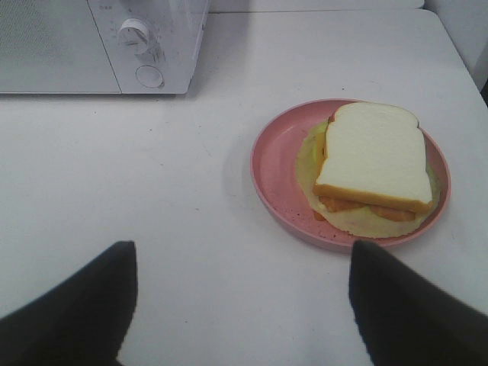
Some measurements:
1. If the robot finishes with the sandwich and moves on to the round button @ (149, 76), is its sideways motion in the image to the left or right?
left
2. Which direction, left or right, should a viewer glance to move from the round button @ (149, 76) over to the sandwich in this picture?
right
3. With the camera turning leftward, would whatever is at the centre of the current view leave the shot earlier or later than the knob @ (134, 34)?
earlier
